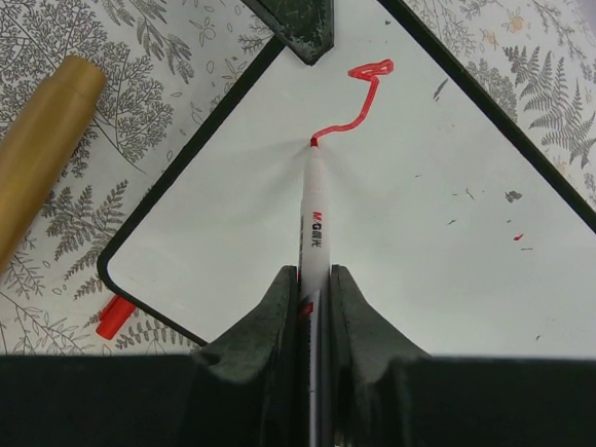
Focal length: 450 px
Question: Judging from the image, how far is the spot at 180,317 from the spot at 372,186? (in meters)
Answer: 0.135 meters

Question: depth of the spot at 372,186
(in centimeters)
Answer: 19.1 centimeters

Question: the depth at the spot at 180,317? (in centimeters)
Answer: 25.3 centimeters

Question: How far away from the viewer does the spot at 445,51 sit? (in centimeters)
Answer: 15.8 centimeters

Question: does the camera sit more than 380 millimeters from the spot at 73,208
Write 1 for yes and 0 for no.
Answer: 0

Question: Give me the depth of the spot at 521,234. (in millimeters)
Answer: 194 millimeters

